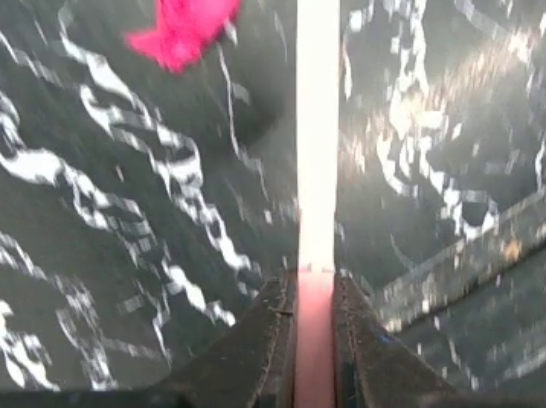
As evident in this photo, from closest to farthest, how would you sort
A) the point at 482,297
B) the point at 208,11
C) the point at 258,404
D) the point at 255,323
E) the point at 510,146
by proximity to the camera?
the point at 258,404 → the point at 255,323 → the point at 208,11 → the point at 510,146 → the point at 482,297

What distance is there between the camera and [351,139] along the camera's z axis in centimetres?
34.1

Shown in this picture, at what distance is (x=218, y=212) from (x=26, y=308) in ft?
0.408

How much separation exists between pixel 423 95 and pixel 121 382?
25.0 centimetres

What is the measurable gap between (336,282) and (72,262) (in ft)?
0.833

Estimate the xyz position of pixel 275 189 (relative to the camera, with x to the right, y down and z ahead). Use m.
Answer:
(0.002, -0.008, 0.346)

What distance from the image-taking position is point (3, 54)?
1.049 feet

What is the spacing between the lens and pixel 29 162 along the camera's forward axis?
335 millimetres

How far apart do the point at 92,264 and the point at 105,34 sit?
128 millimetres

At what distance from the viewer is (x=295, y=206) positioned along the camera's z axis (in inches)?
13.71

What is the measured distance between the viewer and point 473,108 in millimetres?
341

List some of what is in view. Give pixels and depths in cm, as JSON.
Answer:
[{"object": "thin brush", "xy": [321, 70], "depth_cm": 13.7}]

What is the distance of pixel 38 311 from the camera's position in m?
0.356

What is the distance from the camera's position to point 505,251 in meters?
0.373

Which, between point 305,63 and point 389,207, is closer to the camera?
point 305,63

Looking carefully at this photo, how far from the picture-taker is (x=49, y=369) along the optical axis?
1.200ft

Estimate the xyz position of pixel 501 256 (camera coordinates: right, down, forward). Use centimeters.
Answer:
(14.7, 3.4, 37.3)

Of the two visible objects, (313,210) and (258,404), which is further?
(313,210)
